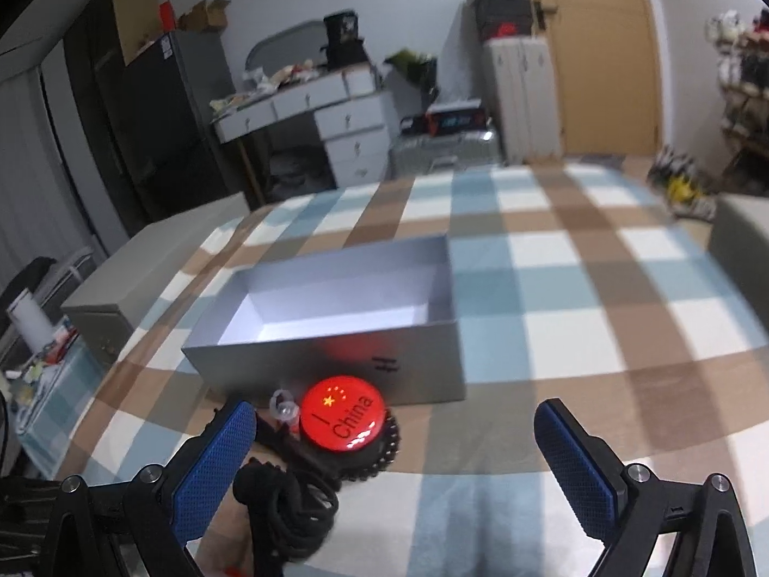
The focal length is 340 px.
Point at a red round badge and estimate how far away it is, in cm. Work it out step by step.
Position in the image: (342, 410)
Edges: (300, 413), (385, 413)
Apparent size = 385 - 300 = 85 px
Physical size ≈ 4.2 cm
Depth = focal length × physical size / apparent size = 340 × 4.2 / 85 = 16.8 cm
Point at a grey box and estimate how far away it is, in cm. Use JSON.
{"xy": [369, 312], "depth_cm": 27.9}
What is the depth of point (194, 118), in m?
1.436
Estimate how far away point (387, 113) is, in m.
1.487
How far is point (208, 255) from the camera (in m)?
0.490
